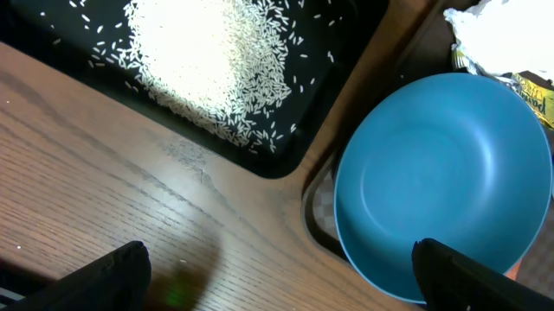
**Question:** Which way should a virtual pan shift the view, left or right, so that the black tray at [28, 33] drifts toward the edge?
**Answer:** Right

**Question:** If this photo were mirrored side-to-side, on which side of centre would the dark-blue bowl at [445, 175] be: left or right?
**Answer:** Left

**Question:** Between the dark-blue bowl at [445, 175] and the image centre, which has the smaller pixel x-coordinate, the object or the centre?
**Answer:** The centre

